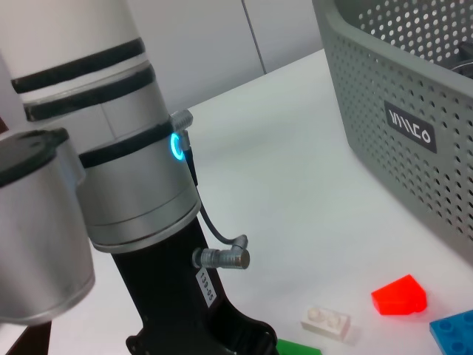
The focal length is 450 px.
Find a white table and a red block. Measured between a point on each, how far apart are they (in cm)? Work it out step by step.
White table: pixel (280, 170), depth ~ 48.4 cm
Red block: pixel (399, 295), depth ~ 30.7 cm
Gap in the image plane ~ 11.0 cm
Depth gap = 48.4 - 30.7 = 17.7 cm
Total distance = sqrt(gap in the image plane**2 + depth gap**2) = sqrt(11.0**2 + 17.7**2) = 20.8 cm
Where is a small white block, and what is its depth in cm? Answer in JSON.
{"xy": [327, 320], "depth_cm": 32.0}
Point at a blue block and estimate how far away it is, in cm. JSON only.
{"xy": [454, 333], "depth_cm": 28.0}
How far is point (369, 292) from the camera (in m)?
0.333
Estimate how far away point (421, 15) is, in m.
0.447
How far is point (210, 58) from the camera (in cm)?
68.4
